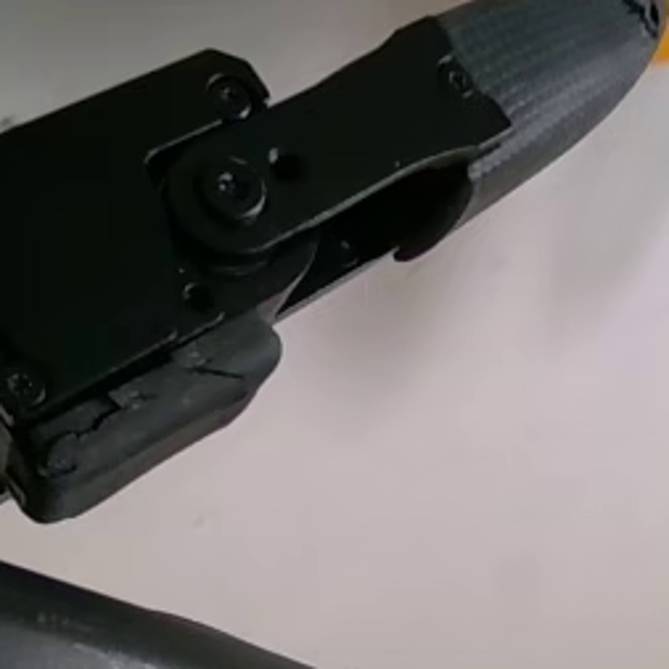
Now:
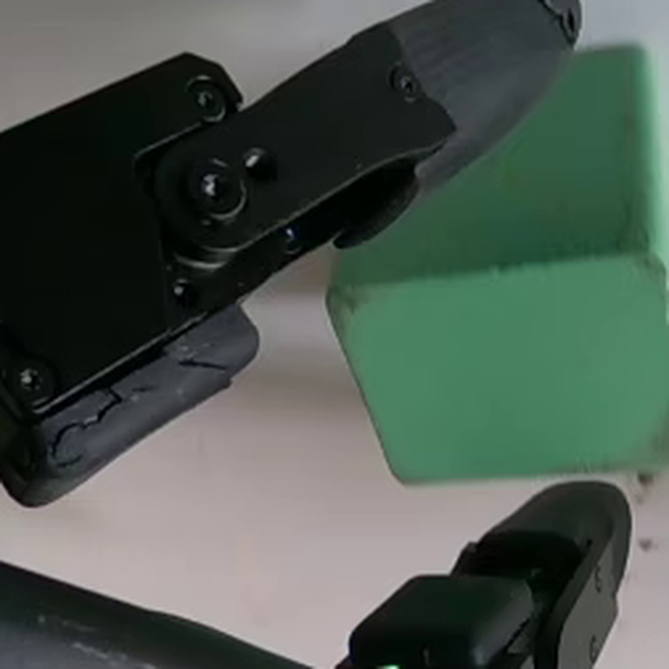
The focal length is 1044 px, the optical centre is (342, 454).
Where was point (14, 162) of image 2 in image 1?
on the gripper
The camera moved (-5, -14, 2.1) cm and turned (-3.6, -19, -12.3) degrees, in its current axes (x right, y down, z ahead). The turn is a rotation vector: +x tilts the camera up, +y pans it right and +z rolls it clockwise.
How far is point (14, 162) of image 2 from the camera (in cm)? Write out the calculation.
Same point in image 1: it moves with the camera, so can't triangulate
Depth by eye ≈ 8.4 cm
